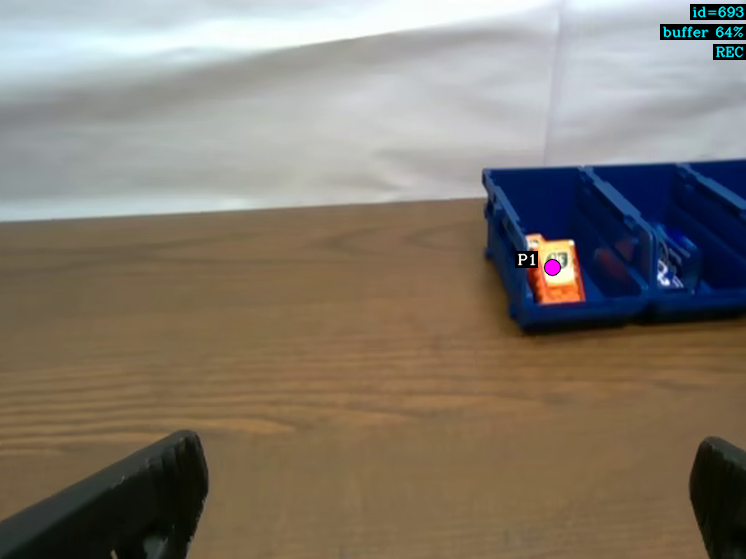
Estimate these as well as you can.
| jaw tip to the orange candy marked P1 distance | 0.320 m. |
